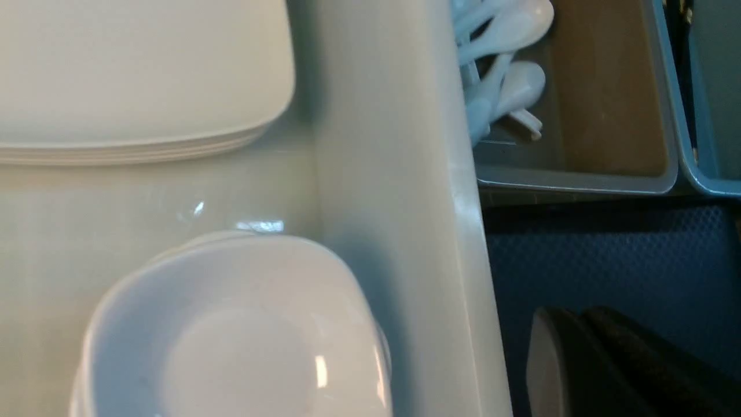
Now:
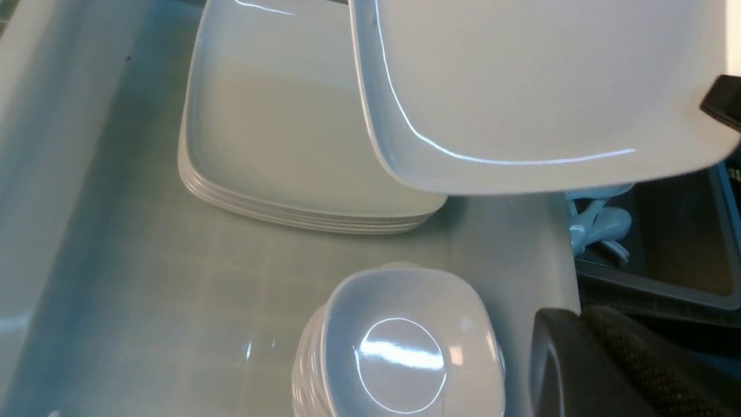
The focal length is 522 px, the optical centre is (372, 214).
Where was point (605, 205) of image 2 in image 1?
[513, 60]
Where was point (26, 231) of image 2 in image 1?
out of view
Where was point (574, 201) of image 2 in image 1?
[475, 62]
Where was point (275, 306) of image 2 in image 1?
[52, 293]
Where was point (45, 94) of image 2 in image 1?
out of view
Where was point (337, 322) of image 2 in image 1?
[110, 364]
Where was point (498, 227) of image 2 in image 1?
[374, 135]
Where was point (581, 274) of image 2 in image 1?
[488, 183]
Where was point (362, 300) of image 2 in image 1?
[154, 312]
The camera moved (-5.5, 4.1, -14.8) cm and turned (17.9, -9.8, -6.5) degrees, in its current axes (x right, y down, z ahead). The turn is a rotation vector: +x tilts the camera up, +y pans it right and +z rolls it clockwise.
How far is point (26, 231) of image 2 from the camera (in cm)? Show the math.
In image 1: out of view, so can't triangulate
Estimated depth ~ 35.4 cm
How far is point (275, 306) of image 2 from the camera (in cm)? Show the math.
In image 1: (52, 293)
Lens distortion: small
Corrected for the turn = (52, 293) rotated by (-17.9, 9.8, 6.5) degrees = (127, 425)
Shift in x = 127 - 275 = -148 px
Pixels from centre = 127 - 372 = -245 px
Depth = (focal length * move right - pixels from centre * move ahead) / shift = (522 * (-5.5) - (-245) * (-14.8)) / (-148) = (-2871 - 3626) / (-148) = -6497 / (-148) = 43.9 cm
